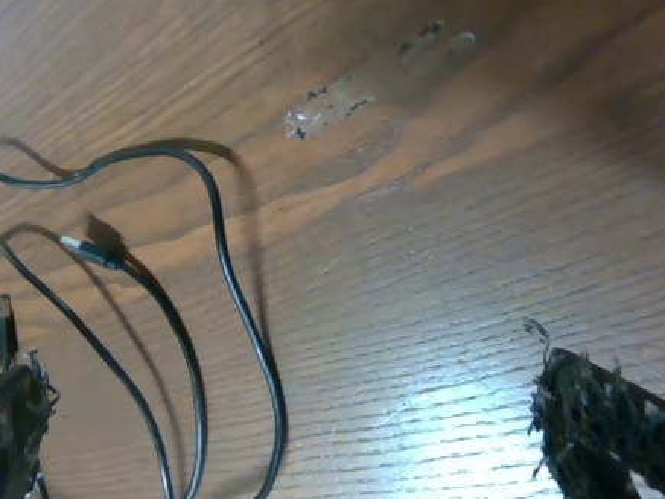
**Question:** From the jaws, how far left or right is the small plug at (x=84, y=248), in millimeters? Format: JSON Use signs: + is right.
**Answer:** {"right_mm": -104}

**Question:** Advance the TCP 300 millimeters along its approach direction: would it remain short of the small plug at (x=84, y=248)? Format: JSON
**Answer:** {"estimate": false}

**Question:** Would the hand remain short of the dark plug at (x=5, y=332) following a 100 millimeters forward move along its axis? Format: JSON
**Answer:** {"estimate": true}

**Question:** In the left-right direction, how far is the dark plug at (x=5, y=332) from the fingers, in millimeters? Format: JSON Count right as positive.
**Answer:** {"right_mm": -181}

